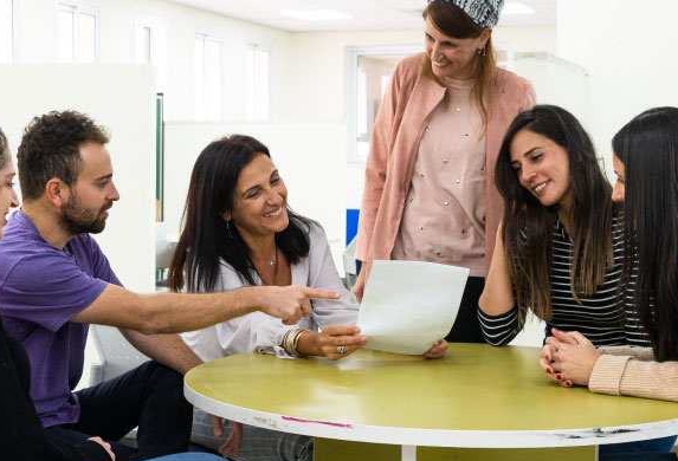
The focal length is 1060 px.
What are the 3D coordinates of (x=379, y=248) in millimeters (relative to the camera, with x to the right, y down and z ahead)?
(95, 43, 2522)

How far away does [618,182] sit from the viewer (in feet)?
6.29

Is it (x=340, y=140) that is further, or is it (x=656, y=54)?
(x=340, y=140)

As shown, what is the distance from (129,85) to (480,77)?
2.11m

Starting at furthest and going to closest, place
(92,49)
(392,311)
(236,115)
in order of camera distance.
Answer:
1. (236,115)
2. (92,49)
3. (392,311)

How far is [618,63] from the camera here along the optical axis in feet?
16.4

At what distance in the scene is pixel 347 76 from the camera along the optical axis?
14278mm

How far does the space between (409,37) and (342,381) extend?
494 inches

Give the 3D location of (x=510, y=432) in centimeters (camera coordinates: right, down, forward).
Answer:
(23, 27, 141)

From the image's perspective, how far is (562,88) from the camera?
430cm

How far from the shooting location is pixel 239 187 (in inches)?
88.8

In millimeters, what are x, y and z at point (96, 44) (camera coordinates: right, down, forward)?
(-2431, -1868, 10556)

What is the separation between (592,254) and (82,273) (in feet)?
3.20

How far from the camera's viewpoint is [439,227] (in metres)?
2.48

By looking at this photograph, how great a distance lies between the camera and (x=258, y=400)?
63.6 inches

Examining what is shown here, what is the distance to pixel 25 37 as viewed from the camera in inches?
376

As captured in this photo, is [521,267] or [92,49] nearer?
[521,267]

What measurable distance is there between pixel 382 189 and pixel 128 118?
1.90m

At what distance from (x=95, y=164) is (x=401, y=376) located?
71 cm

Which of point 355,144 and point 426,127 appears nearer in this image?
point 426,127

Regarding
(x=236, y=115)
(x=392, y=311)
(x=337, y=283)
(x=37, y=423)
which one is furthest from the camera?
(x=236, y=115)

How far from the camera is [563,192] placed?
2136mm

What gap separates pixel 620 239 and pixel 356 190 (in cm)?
684
